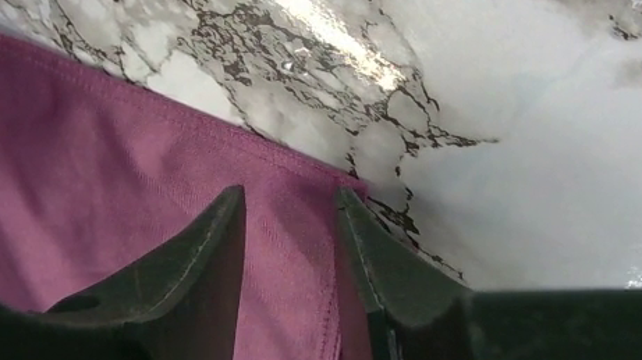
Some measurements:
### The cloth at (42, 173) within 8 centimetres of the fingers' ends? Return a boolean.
false

